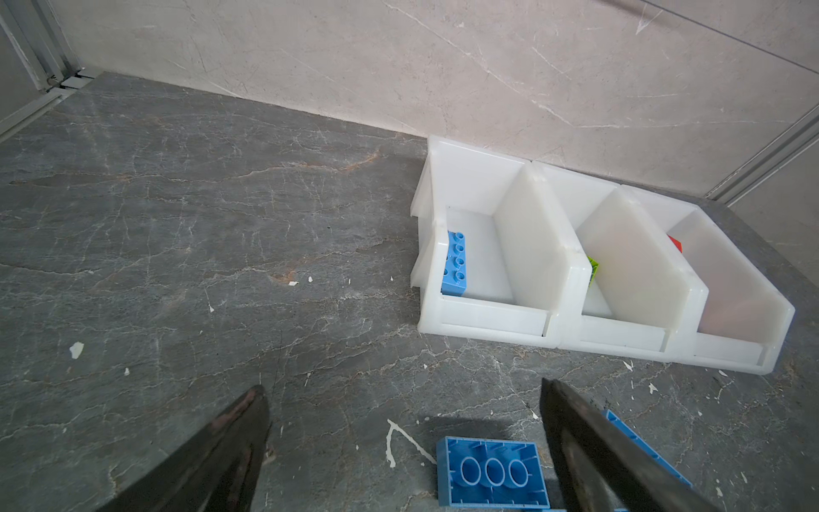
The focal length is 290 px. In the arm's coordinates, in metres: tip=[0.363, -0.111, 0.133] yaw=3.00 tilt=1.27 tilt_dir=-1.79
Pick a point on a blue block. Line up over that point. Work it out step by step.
Blue block: pixel (490, 473)
Spot straight below the gripper: (360, 476)
Error right in the image ≈ 0.082 m
Error up in the image ≈ 0.002 m
Image right, in the arm's axes = (cos(yaw), sin(yaw)) = (cos(3.00), sin(3.00)) = (-0.990, 0.141)
Image up, in the arm's axes = (-sin(yaw), cos(yaw)) = (-0.141, -0.990)
Move = error right * image right + error up * image up = 0.082 * (-0.990, 0.141) + 0.002 * (-0.141, -0.990) = (-0.081, 0.010) m
New position = tip + move = (0.363, -0.111) + (-0.081, 0.010) = (0.282, -0.101) m
Length of the move = sqrt((-0.081)^2 + 0.010^2) = 0.082 m
Lined up to begin with (within 0.02 m)? 0.082 >= 0.02, so no
